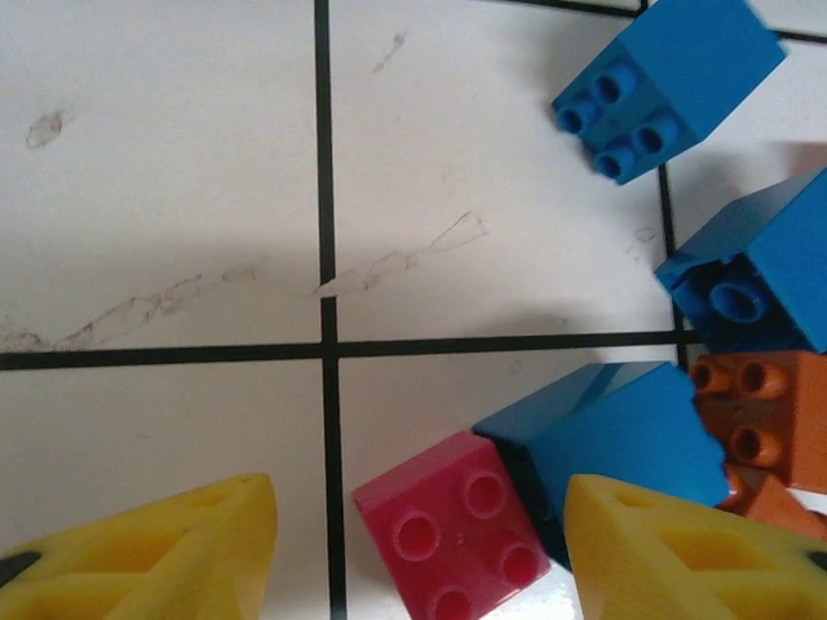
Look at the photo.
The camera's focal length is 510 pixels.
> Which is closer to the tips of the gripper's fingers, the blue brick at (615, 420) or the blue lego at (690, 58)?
The blue brick.
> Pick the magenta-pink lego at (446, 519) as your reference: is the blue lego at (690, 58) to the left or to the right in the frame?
Right.
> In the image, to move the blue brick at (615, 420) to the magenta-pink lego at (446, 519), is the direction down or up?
Down.
